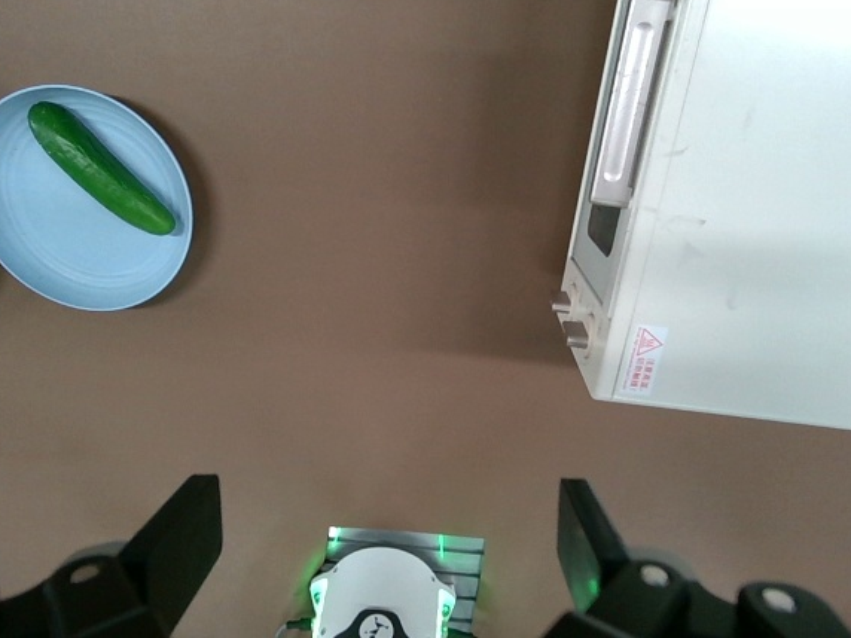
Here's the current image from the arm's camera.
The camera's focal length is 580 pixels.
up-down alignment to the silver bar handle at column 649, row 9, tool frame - Up: 194mm.
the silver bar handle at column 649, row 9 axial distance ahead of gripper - 222mm.
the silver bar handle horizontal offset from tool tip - Right: 139mm.
